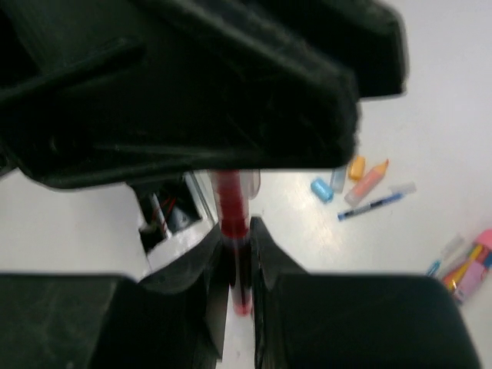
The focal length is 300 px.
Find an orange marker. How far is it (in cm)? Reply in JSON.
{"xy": [377, 173], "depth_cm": 52.4}
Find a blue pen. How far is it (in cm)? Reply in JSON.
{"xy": [380, 203], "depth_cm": 51.6}
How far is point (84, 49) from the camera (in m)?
0.064
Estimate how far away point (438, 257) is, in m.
0.475
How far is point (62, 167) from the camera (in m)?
0.080
